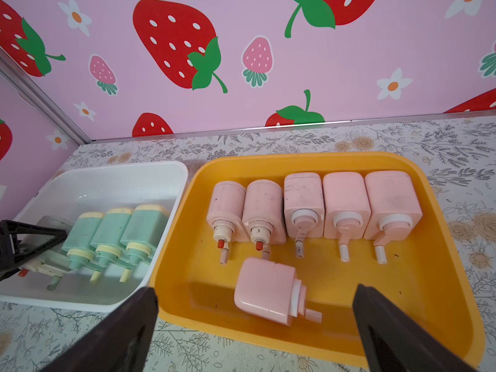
Query: Tell me the sideways distance I'd have to cover to line up with the pink sharpener located at <272, 300>. Answer in metres. Just the number. Positive means left.
Result: -0.019
Query: How far past the fingertips, in the pointing direction, is the pink sharpener located at <272, 300>? Answer in metres. Just the number.
Result: 0.082
